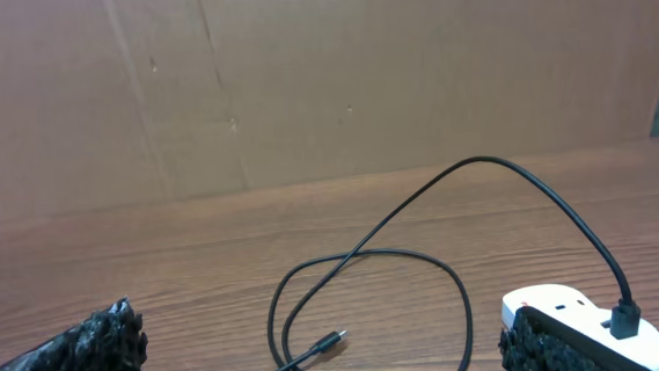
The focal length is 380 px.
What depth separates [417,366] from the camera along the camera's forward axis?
0.290m

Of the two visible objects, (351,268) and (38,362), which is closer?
(38,362)

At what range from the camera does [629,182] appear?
486mm

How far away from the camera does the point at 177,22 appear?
55.5cm

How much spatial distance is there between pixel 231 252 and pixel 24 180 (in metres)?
0.472

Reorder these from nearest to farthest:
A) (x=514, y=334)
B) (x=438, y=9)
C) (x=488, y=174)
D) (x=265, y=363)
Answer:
(x=514, y=334), (x=265, y=363), (x=438, y=9), (x=488, y=174)

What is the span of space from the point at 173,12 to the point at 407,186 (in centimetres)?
43.2

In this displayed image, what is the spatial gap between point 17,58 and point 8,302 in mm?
379

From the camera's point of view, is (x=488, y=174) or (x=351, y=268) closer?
(x=351, y=268)

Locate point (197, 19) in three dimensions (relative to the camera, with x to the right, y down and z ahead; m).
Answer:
(-0.195, -0.245, 0.552)

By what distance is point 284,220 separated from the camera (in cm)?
53.8

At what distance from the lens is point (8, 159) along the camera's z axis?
0.657 m

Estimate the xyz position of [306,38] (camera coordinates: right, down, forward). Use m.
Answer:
(-0.034, -0.217, 0.555)

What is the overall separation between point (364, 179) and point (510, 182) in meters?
0.220

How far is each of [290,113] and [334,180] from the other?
13.4cm

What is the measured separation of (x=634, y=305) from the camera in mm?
215

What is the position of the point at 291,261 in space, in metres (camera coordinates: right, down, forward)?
(-0.045, 0.089, 0.442)

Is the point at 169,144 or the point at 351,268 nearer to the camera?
the point at 351,268

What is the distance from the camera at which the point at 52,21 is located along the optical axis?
1.846 feet

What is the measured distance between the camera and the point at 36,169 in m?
0.661

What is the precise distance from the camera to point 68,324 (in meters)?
0.402

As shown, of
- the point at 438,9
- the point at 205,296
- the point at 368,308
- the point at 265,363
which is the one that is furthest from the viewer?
the point at 438,9

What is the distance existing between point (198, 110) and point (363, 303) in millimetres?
417
